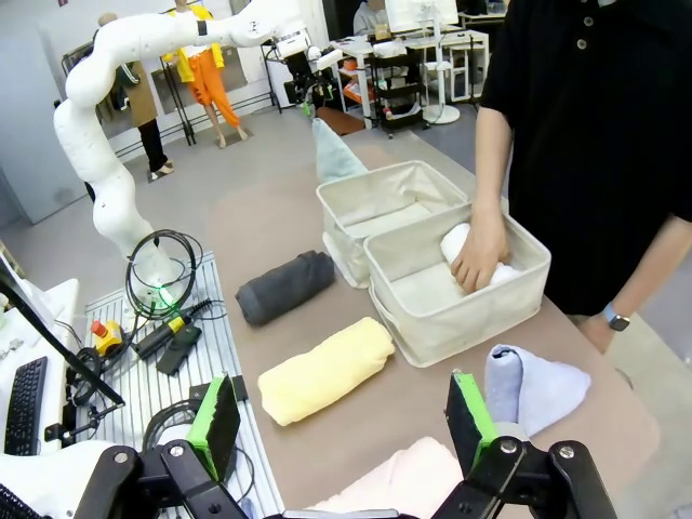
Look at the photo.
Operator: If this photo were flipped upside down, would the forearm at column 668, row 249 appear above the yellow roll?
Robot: No
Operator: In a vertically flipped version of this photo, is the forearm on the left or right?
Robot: Right
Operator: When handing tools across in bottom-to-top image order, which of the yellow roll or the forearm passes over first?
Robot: The yellow roll
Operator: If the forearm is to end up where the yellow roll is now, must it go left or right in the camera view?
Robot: Left
